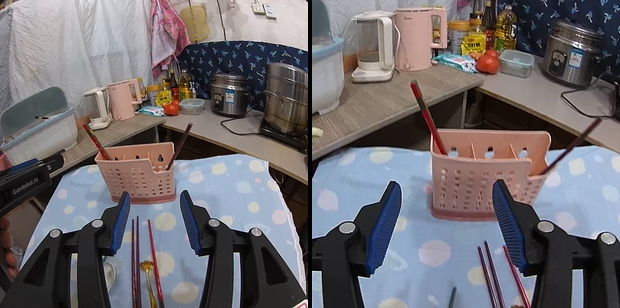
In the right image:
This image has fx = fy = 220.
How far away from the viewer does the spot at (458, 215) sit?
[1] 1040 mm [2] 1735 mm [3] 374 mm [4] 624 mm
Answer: [3] 374 mm
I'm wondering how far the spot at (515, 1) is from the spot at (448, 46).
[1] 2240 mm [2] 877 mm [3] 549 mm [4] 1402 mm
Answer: [3] 549 mm
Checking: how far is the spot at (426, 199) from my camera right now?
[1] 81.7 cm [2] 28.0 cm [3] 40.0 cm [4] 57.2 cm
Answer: [3] 40.0 cm
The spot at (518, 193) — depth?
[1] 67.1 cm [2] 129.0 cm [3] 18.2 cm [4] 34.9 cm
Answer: [4] 34.9 cm
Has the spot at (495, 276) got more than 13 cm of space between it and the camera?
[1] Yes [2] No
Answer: [1] Yes
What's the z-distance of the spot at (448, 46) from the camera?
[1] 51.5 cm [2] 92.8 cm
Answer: [2] 92.8 cm
